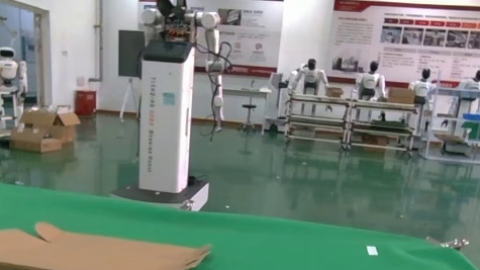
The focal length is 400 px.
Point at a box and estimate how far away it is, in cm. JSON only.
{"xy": [398, 96], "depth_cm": 612.1}
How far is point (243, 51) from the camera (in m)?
6.625
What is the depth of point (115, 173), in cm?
396.0
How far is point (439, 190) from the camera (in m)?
4.173
